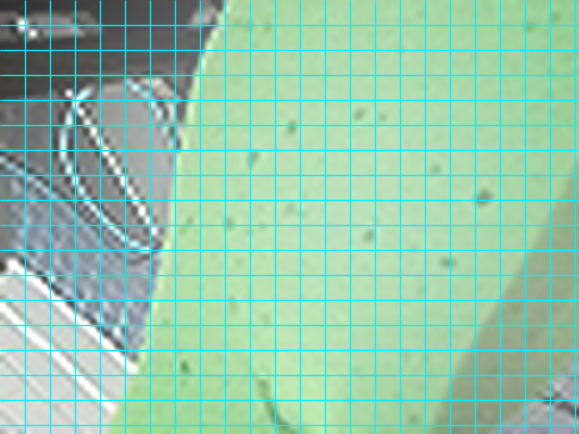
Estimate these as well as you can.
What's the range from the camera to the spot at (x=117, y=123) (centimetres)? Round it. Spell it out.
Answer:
fifty-four centimetres
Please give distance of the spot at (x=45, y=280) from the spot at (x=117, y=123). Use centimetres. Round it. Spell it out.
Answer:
seventy-nine centimetres
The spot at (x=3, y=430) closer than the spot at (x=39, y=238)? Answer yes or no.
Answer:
yes
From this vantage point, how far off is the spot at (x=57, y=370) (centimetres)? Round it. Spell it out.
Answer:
one hundred seven centimetres
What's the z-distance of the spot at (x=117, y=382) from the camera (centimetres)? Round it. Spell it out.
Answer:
one hundred ten centimetres
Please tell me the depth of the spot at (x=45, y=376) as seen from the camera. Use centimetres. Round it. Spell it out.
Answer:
one hundred five centimetres
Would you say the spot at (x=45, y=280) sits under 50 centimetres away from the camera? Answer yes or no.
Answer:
no
